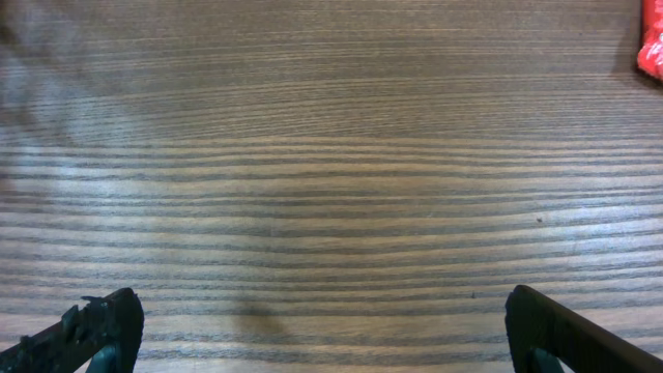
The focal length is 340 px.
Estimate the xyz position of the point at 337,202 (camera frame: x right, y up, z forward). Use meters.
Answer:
(0.002, -0.008, 0.177)

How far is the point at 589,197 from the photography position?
0.633 feet

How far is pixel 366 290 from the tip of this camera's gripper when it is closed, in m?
0.076

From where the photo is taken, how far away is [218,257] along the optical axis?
0.539 ft

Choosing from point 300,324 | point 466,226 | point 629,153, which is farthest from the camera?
point 629,153

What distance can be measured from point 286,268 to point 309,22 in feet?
0.482

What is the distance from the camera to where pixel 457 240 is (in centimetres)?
17.8

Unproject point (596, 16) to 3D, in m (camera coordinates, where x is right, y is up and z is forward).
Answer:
(0.182, 0.118, 0.230)

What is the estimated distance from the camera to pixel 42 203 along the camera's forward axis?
16.2 cm

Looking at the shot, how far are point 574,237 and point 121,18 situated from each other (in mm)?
287

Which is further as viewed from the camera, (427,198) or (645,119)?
(645,119)

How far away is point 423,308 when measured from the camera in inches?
6.61

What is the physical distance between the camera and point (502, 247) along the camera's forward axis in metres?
0.180

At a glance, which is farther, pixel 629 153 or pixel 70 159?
pixel 629 153

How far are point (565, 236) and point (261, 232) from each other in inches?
6.52

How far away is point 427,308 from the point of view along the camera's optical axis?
0.168m

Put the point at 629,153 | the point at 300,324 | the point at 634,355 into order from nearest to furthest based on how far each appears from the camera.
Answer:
the point at 634,355
the point at 300,324
the point at 629,153

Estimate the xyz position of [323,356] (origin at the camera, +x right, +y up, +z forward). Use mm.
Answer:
(-4, -80, 158)

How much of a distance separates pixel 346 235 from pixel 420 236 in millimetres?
39

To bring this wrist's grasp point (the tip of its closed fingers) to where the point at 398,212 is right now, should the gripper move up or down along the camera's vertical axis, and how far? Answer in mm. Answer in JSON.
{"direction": "up", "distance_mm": 20}

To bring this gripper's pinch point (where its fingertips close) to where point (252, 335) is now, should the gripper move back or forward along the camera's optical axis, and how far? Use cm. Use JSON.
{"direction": "forward", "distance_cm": 6.2}

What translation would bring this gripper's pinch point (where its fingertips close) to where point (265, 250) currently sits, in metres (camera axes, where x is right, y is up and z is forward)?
(-0.033, 0.002, 0.072)

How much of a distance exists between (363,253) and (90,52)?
0.612 feet

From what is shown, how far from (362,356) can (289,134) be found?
0.119 meters

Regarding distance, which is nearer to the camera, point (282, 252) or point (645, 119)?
point (282, 252)

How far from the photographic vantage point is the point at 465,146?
193mm

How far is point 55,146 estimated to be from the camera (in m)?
0.170
